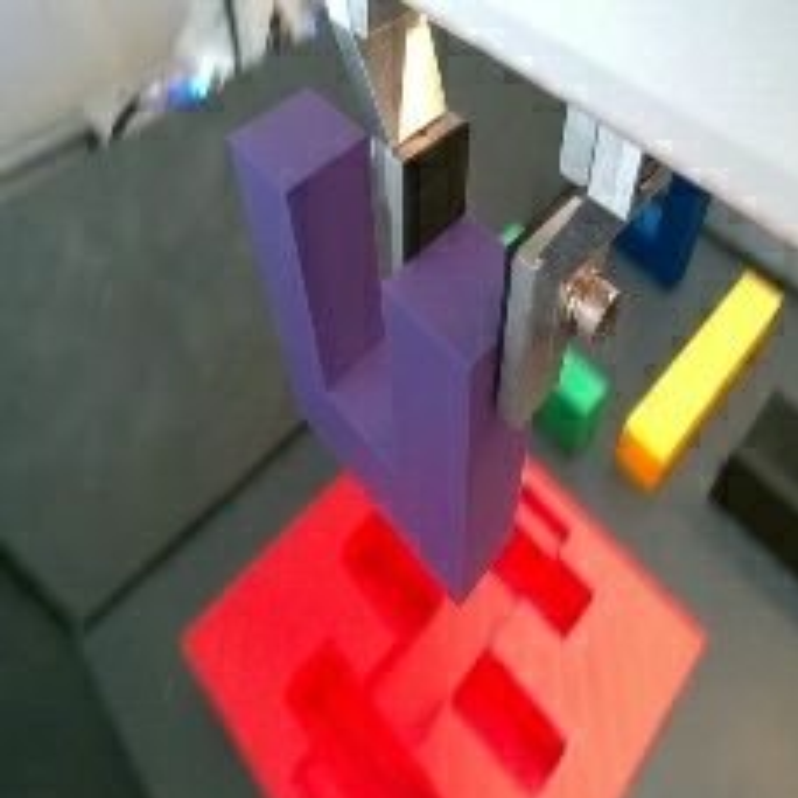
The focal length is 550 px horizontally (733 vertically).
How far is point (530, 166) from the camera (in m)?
0.589
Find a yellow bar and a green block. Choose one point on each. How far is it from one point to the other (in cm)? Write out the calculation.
Yellow bar: pixel (666, 418), depth ≈ 43.5 cm
Green block: pixel (572, 411), depth ≈ 43.8 cm
Gap across the image ≈ 7.5 cm
Depth gap = 43.8 - 43.5 = 0.3 cm
Straight-line distance = √(gap across the image² + depth gap²) = √(7.5² + 0.3²) = 7.5 cm
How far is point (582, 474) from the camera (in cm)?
45.6
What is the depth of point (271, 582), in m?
0.352
